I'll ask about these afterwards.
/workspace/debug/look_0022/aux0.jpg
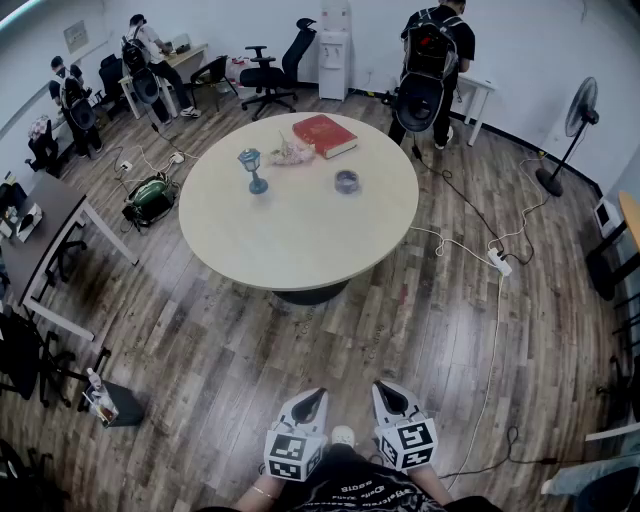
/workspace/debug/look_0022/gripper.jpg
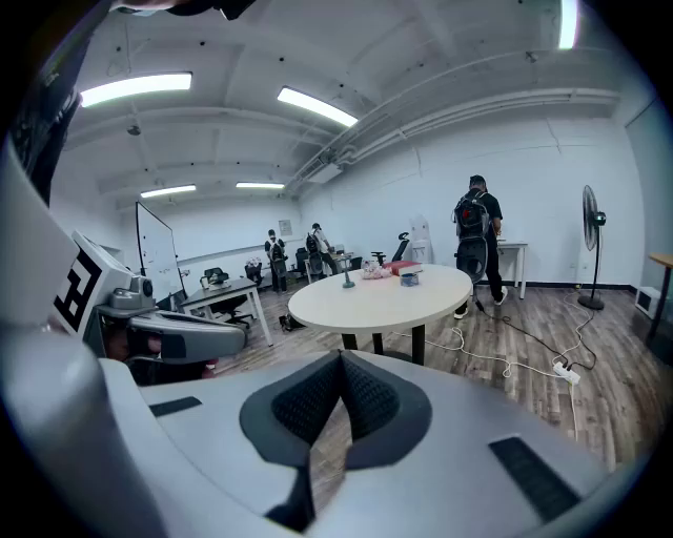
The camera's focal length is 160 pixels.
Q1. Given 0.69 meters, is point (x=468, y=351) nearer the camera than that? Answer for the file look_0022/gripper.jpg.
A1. No

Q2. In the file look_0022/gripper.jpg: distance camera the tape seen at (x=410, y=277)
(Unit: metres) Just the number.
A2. 0.72

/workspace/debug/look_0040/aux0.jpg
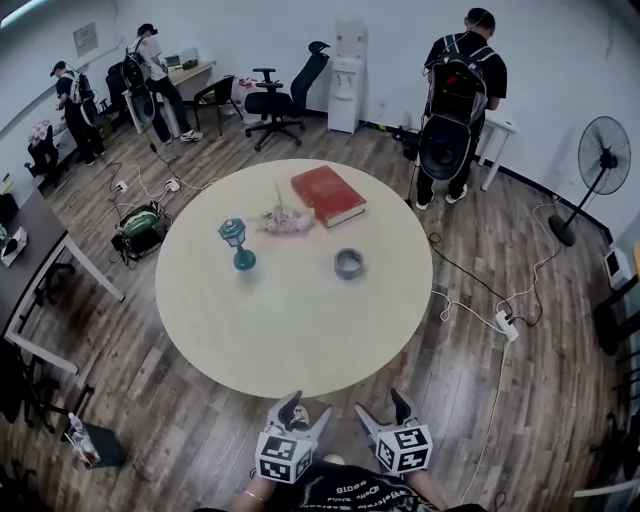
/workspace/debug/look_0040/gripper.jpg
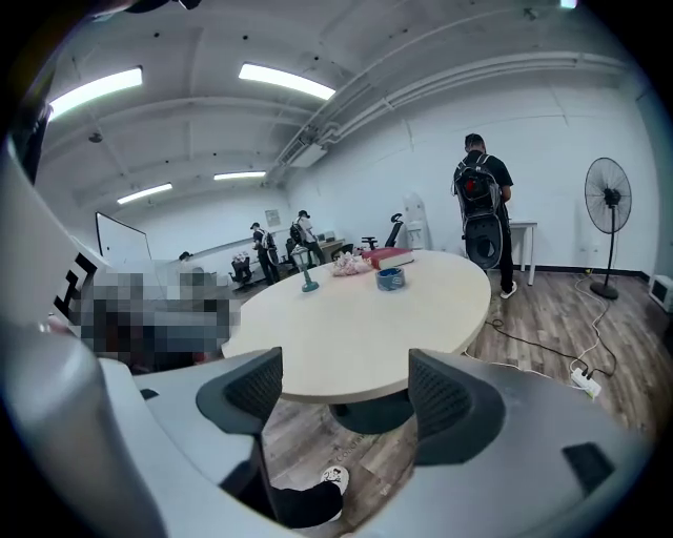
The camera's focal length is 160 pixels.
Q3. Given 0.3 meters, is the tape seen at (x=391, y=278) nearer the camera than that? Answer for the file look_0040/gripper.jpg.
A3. No

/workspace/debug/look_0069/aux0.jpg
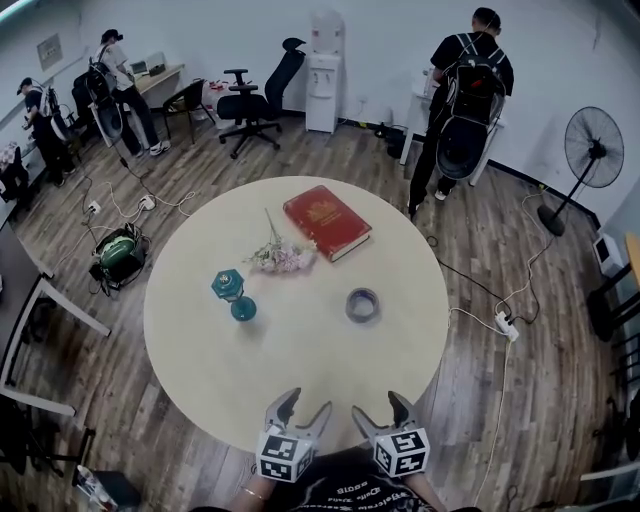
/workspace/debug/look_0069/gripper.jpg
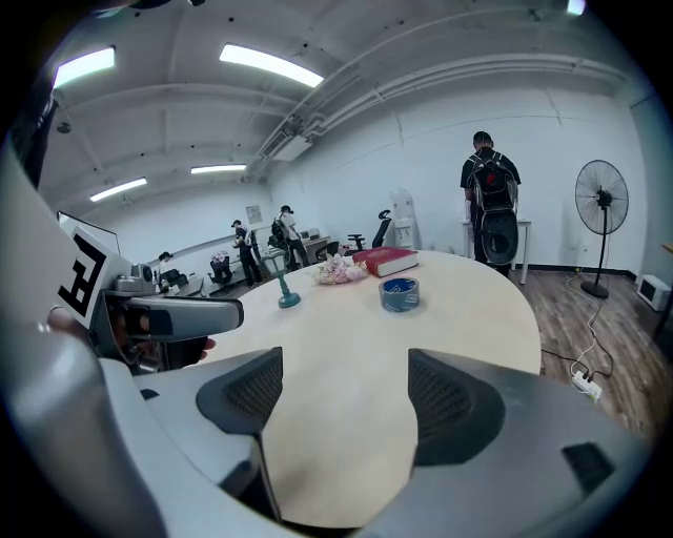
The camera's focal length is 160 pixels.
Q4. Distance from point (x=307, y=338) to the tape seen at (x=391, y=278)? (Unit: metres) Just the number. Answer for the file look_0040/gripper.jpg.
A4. 0.29

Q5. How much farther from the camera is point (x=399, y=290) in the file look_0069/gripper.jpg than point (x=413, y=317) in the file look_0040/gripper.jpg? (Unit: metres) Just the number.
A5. 0.07

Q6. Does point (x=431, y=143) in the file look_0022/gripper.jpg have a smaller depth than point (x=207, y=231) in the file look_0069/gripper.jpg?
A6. Yes

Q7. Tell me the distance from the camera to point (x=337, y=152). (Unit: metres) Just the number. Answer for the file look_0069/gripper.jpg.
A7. 2.95

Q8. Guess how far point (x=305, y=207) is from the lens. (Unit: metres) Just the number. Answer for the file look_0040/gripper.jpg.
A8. 4.84

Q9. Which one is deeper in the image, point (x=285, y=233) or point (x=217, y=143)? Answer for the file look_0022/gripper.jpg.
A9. point (x=285, y=233)

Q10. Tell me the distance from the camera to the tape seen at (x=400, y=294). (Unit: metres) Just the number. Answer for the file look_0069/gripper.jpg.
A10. 0.32

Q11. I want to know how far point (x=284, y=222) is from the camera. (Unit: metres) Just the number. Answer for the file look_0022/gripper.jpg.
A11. 5.40

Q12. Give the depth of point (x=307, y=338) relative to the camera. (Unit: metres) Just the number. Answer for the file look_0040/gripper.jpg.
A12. 0.34

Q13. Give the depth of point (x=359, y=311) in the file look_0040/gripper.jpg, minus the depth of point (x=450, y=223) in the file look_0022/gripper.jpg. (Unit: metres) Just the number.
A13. -2.06

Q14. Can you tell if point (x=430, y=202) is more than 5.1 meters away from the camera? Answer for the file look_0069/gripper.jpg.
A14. No

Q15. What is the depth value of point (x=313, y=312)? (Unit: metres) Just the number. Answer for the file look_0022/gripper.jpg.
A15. 0.65

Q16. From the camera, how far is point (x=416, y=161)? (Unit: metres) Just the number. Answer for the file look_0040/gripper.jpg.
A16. 2.25

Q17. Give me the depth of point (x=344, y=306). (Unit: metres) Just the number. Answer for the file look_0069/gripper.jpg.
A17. 0.41

